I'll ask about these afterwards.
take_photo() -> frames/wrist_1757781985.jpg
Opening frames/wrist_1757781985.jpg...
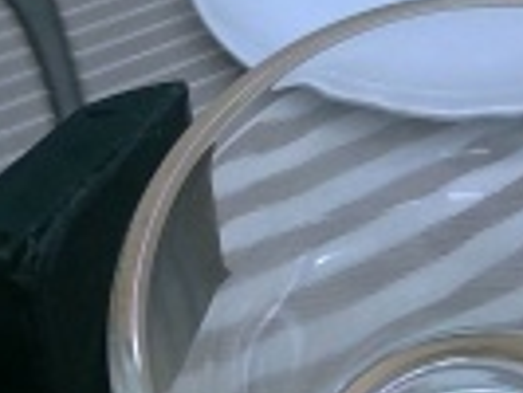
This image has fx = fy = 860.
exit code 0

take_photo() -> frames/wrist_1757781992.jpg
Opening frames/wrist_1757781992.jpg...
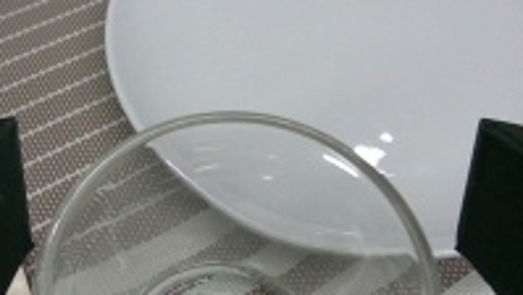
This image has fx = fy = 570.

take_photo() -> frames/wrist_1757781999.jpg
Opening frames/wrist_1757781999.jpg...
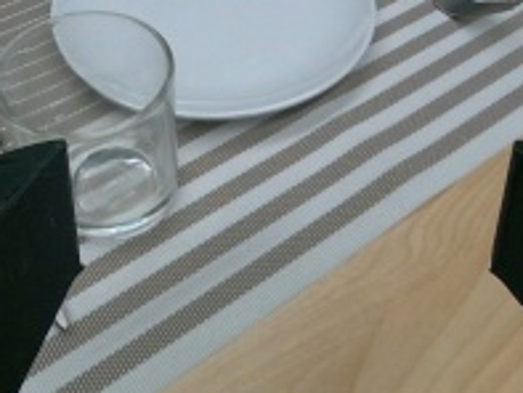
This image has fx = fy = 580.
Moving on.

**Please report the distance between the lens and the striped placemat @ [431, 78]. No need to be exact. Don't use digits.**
Thirty-five centimetres

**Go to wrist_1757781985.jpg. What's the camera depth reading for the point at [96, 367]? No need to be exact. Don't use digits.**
Nine centimetres

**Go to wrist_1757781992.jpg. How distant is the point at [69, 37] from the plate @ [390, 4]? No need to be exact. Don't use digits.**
Fourteen centimetres

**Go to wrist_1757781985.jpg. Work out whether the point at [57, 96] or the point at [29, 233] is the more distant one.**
The point at [57, 96]

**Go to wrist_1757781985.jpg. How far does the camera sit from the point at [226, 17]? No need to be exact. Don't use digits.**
Thirty-four centimetres

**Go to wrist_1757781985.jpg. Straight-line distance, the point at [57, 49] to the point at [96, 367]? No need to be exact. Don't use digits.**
Twenty-eight centimetres

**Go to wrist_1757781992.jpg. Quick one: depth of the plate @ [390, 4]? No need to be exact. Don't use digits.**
Twenty-six centimetres

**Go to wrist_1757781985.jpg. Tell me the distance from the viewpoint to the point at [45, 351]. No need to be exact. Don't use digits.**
Eight centimetres

